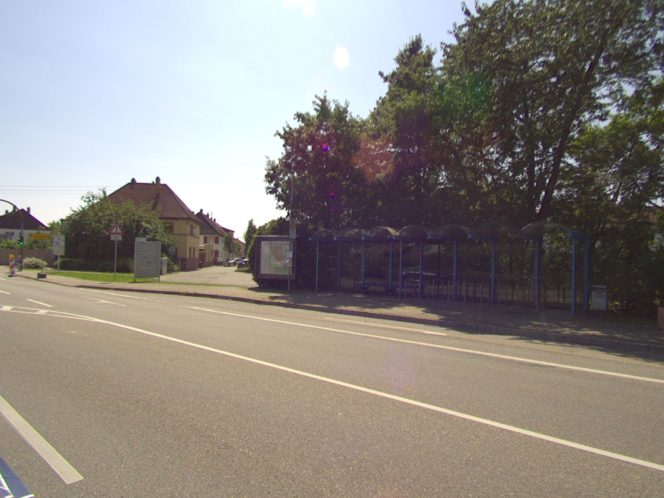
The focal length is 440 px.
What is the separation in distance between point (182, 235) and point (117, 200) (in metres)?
10.4

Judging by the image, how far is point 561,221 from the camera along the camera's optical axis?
15.1 metres

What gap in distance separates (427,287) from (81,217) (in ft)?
142

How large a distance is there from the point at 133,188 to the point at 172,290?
153ft

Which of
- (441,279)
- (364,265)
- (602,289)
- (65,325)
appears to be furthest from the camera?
(364,265)

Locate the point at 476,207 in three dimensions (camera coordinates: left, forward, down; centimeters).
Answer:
(-576, 1733, -162)

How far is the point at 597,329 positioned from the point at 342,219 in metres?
13.8

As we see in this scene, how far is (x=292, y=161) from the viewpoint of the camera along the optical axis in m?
20.2

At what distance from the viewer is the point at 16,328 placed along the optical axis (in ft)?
29.3

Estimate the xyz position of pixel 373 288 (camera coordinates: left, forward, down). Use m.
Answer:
(-1.96, 20.40, 1.78)

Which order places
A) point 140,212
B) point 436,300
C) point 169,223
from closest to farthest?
1. point 436,300
2. point 140,212
3. point 169,223

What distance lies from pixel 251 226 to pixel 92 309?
1704 inches

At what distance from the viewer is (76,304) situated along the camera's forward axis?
14571 mm

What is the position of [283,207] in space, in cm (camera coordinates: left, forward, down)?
(233, 2090, -194)

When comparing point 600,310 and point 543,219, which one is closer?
point 543,219

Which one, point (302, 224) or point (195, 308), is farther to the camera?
point (302, 224)

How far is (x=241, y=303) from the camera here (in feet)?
55.6

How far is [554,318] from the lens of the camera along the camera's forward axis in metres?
12.1

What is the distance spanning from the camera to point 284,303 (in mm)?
15898

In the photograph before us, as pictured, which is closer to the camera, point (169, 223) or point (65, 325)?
point (65, 325)

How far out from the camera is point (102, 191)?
51.4 meters

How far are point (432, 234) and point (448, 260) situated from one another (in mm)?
1257

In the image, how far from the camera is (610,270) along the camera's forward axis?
46.0ft
